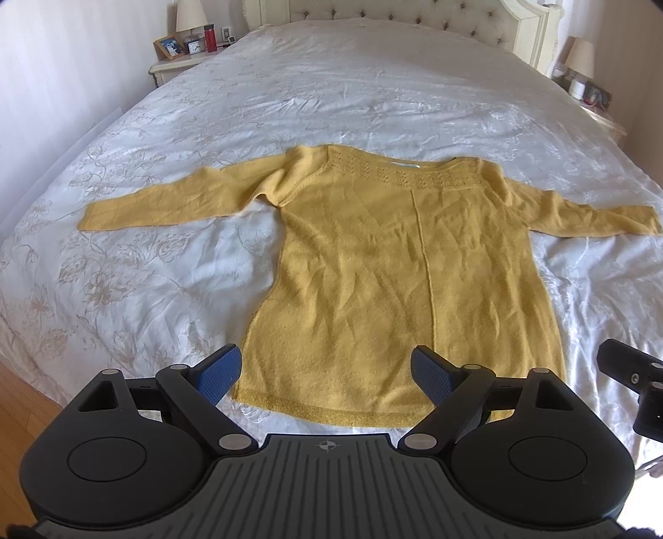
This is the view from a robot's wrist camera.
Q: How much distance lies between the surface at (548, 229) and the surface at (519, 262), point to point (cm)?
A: Around 13.7 centimeters
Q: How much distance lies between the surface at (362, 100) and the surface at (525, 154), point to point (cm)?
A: Around 44.0 centimeters
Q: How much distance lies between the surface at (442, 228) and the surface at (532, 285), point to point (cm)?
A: Around 16.0 centimeters
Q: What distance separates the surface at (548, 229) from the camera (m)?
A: Around 0.455 meters
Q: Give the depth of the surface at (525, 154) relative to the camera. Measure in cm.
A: Around 60.4 centimeters
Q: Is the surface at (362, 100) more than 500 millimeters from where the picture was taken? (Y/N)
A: Y
